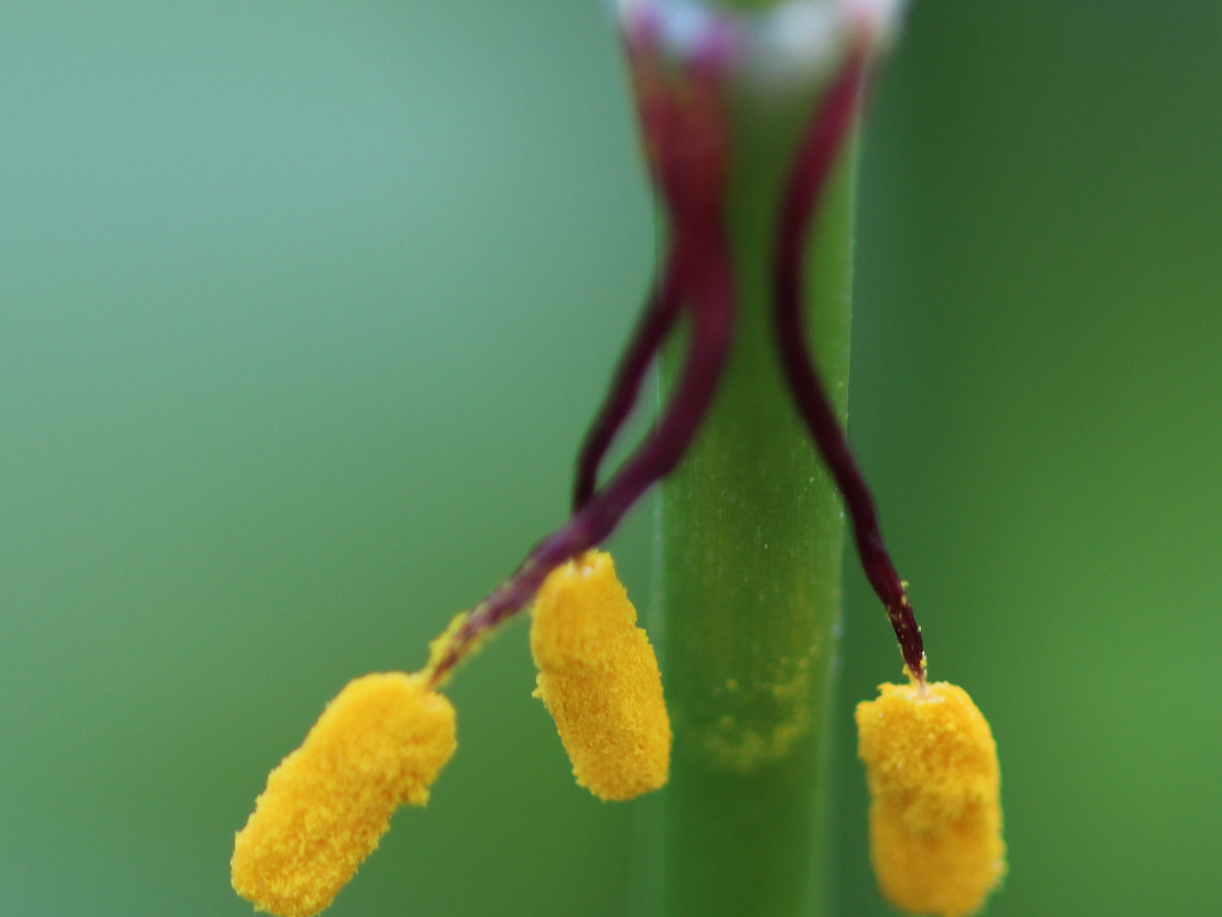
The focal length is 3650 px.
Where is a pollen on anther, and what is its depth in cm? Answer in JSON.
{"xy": [601, 681], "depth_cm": 6.8}
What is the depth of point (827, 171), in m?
0.063
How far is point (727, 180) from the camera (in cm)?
6.3
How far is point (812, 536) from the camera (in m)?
0.066
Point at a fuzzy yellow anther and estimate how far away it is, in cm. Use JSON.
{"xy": [342, 791], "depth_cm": 6.9}
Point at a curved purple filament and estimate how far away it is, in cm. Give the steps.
Pixel: (800, 347)
Opposite edges: (849, 57), (918, 681)
Span in the image = sqrt((918 - 849)**2 + (681 - 57)**2) = 628 px
Real span ~ 1.1 cm
Depth = focal length * real span / span in the image = 3650 * 1.1 / 628 = 6.4 cm
